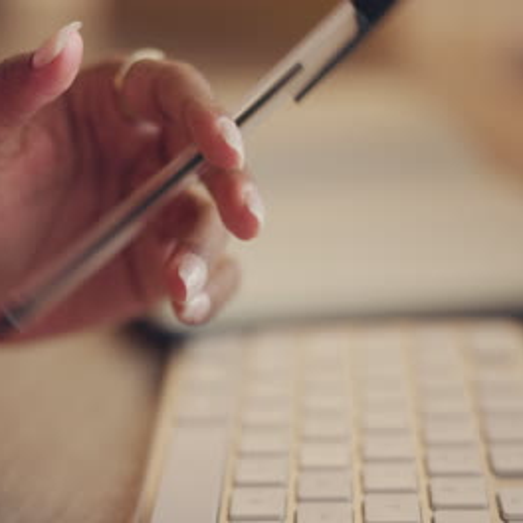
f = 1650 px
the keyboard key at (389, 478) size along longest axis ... 15 mm.
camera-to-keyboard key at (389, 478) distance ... 462 mm.
